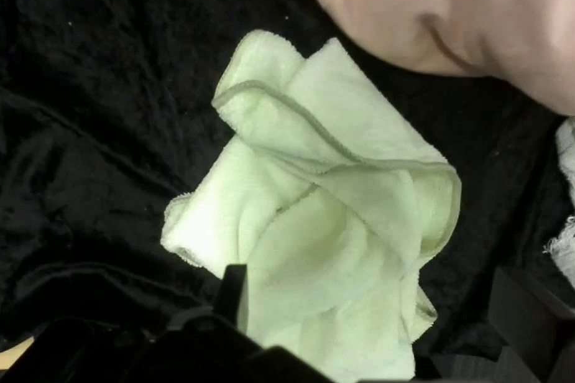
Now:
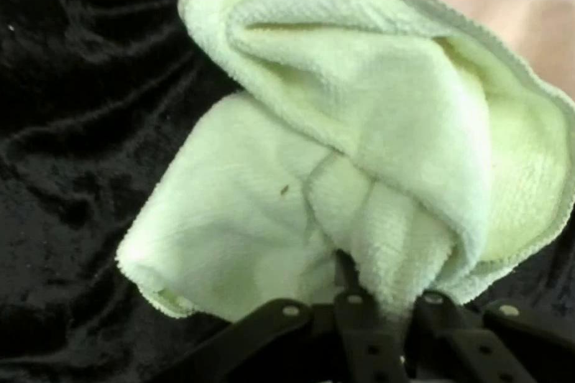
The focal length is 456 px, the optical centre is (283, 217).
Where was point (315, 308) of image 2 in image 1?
on the gripper
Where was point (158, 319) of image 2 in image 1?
hidden
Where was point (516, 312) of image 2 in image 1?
on the gripper
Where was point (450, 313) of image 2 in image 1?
on the gripper
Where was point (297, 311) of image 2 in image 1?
on the gripper
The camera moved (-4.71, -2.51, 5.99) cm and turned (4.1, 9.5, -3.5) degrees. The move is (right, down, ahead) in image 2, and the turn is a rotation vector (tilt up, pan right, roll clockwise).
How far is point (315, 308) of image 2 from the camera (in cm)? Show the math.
Match in image 1: it moves with the camera, so can't triangulate
Depth ≈ 12.5 cm
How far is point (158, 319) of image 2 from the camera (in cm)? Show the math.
Match in image 1: hidden, so can't triangulate
Depth ≈ 22.9 cm
